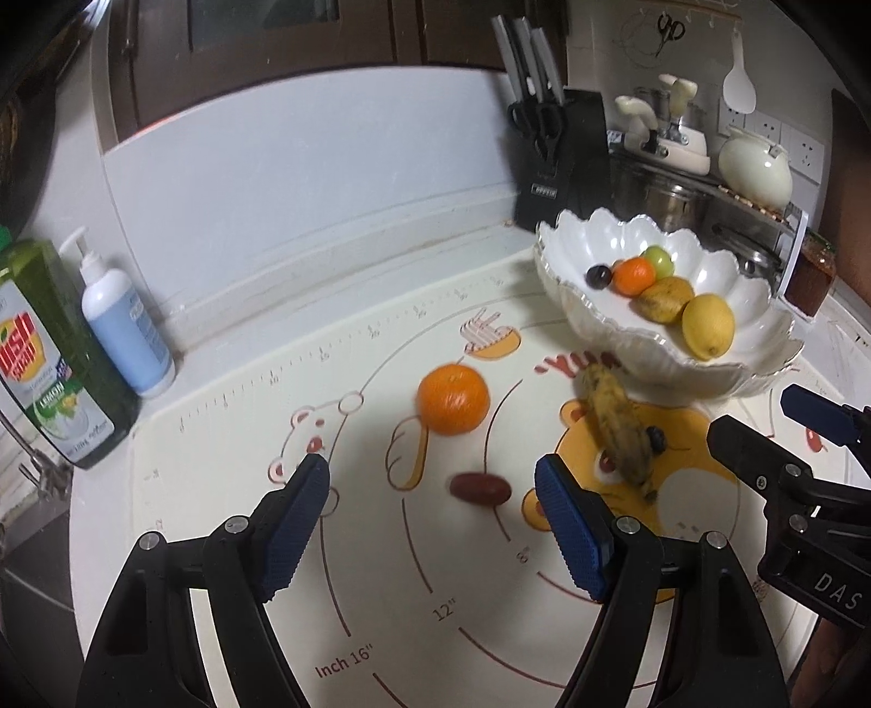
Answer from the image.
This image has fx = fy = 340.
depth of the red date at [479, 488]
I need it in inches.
About 6.7 inches
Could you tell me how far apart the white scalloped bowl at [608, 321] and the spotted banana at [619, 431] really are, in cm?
About 7.0 centimetres
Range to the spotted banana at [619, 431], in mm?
About 177 millimetres
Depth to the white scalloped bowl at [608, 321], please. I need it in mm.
About 192 millimetres
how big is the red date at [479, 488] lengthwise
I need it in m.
About 0.036 metres
